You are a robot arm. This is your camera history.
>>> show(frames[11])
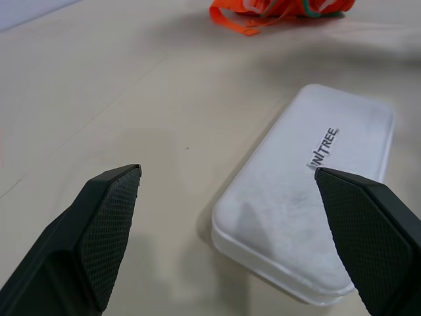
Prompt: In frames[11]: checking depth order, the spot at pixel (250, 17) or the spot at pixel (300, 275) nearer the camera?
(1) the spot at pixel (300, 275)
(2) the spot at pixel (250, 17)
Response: 1

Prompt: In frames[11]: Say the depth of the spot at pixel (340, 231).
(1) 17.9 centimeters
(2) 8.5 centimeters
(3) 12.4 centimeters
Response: 2

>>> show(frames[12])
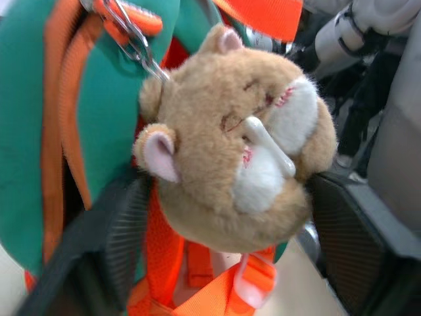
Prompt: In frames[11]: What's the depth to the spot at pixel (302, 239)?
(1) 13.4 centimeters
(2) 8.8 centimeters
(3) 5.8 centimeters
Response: 1

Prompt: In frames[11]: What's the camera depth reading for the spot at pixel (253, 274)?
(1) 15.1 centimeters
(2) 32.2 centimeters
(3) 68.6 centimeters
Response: 1

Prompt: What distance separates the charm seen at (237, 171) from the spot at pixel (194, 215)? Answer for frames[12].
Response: 2.2 centimeters

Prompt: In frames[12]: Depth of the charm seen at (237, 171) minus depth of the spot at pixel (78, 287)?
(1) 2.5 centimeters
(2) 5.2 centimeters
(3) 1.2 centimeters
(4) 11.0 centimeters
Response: 1

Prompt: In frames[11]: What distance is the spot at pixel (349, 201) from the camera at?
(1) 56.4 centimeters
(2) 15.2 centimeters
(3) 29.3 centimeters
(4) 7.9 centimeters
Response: 4

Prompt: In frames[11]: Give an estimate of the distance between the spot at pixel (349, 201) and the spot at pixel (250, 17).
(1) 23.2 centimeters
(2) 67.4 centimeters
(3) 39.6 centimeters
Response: 3

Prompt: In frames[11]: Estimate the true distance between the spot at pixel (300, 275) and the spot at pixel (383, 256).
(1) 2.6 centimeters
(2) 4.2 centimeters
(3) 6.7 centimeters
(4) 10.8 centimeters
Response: 3

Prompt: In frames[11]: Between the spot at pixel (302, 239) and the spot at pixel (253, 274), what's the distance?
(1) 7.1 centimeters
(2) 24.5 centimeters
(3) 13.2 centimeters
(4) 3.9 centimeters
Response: 4

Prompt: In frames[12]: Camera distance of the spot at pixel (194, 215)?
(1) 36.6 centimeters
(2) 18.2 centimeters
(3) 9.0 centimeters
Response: 3

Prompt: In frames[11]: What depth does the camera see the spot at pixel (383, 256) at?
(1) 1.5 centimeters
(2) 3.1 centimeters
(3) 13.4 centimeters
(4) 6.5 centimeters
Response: 4

